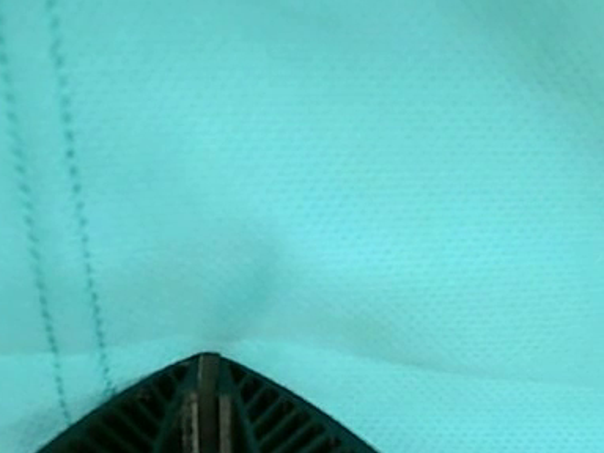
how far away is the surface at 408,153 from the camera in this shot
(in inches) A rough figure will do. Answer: 5 inches
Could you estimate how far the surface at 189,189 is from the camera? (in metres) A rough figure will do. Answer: 0.12 metres
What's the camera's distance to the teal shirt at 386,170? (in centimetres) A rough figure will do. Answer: 12 centimetres
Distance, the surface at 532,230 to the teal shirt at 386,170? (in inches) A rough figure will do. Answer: 1 inch
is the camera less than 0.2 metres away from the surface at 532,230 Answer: yes
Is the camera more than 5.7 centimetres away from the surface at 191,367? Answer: yes
